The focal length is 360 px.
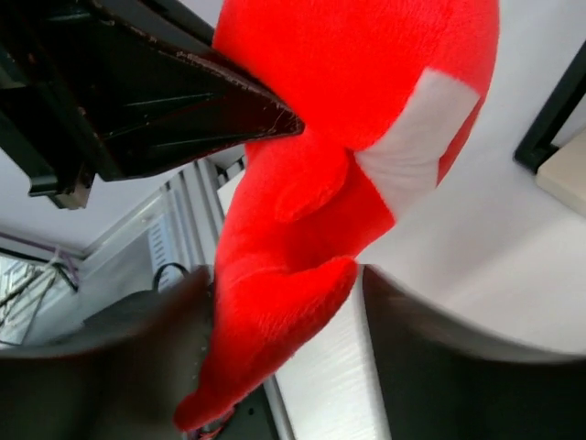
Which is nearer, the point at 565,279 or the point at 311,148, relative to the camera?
the point at 311,148

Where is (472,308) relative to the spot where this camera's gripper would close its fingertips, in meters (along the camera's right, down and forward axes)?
(0.144, 0.047, 0.129)

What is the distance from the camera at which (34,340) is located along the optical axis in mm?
589

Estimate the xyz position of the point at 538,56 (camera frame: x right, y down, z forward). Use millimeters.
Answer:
(223, -151, 321)

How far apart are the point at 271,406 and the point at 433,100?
31.5 centimetres

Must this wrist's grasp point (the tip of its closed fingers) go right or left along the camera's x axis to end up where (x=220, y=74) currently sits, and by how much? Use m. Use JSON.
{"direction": "left", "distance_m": 0.023}

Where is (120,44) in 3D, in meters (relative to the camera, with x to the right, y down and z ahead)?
(-0.057, -0.059, 0.117)

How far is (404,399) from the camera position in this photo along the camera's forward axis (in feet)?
0.297

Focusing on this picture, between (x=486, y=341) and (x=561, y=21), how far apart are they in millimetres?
381

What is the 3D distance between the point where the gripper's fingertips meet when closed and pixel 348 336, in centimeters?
20.0

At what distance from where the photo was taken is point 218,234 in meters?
0.459

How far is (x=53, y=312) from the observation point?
59.0 cm

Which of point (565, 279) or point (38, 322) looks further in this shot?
point (38, 322)

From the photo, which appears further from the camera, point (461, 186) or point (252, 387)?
point (461, 186)

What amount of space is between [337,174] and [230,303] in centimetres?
5.7

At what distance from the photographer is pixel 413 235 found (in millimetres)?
324

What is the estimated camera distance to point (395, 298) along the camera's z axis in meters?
0.105

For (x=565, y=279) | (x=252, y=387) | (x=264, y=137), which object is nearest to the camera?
(x=252, y=387)

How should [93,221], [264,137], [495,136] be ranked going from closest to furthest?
[264,137]
[495,136]
[93,221]

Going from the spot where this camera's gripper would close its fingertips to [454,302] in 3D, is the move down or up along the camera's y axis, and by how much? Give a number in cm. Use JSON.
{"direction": "down", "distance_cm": 4.3}

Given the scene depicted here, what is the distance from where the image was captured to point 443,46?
0.105 metres

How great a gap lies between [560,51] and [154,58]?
35.4cm

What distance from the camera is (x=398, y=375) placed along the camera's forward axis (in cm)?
9.6

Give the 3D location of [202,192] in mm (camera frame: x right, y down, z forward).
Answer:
(-127, -44, 507)

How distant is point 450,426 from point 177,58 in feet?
0.432

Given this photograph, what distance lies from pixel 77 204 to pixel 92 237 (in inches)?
20.54

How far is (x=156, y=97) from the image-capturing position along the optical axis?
0.135 meters
